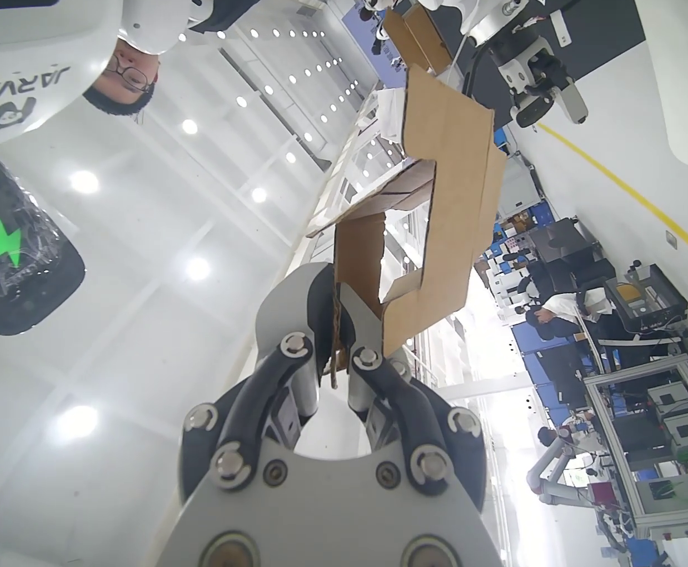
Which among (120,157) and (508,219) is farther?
(508,219)

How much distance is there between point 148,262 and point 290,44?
7.462 metres

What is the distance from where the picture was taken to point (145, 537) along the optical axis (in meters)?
3.959

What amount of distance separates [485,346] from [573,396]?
465.9 centimetres

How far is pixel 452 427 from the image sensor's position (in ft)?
0.241

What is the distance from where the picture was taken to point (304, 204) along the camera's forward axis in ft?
27.421

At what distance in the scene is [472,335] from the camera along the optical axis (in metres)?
7.640

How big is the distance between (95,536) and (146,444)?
1517 mm

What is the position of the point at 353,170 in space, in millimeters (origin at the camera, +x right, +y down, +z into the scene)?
(309, -3601, 8483)

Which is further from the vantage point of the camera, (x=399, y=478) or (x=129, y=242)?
(x=129, y=242)

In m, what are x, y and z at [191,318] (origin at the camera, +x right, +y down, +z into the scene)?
(-3.230, 0.740, 5.419)

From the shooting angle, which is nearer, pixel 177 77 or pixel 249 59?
pixel 177 77

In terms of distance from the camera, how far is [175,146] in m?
5.587

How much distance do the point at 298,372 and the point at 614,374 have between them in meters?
3.364

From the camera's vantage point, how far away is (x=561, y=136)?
119.01 inches

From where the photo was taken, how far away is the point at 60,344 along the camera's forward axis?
12.757 feet

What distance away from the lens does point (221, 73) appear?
6.517m
